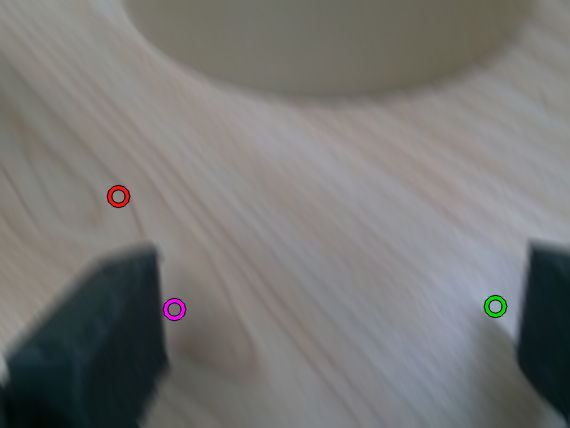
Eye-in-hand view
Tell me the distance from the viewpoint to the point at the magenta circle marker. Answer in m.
~0.109 metres.
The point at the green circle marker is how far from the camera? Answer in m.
~0.107 metres.
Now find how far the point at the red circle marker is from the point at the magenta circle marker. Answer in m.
~0.033 metres.
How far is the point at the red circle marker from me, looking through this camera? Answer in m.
~0.125 metres.
